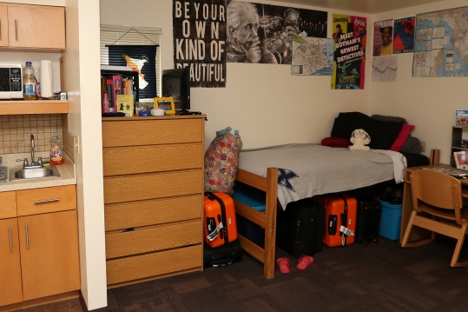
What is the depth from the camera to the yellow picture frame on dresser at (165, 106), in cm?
321.1
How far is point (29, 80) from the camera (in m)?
2.93
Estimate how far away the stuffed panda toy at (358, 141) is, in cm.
439.5
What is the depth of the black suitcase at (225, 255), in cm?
339.8
